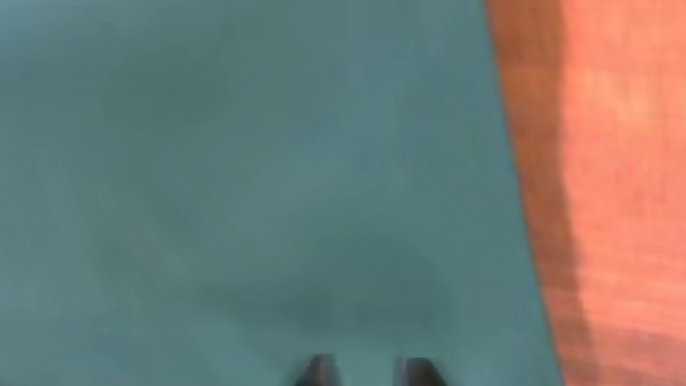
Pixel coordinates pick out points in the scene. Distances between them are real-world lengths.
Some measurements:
point-to-point distance the spot at pixel (x=466, y=273)–the spot at pixel (x=585, y=118)	4.3cm
depth to the spot at pixel (x=527, y=91)	14.5cm
farthest of the spot at pixel (x=466, y=273) and the spot at pixel (x=81, y=364)	the spot at pixel (x=81, y=364)
the spot at pixel (x=585, y=118) camera depth	14.0cm
spatial distance the spot at pixel (x=304, y=21) to the spot at pixel (x=81, y=364)	10.6cm
the spot at pixel (x=334, y=229) z-depth	15.6cm
measured depth of the spot at pixel (x=446, y=190)	14.7cm
the spot at pixel (x=304, y=21) depth (from camera)	16.1cm
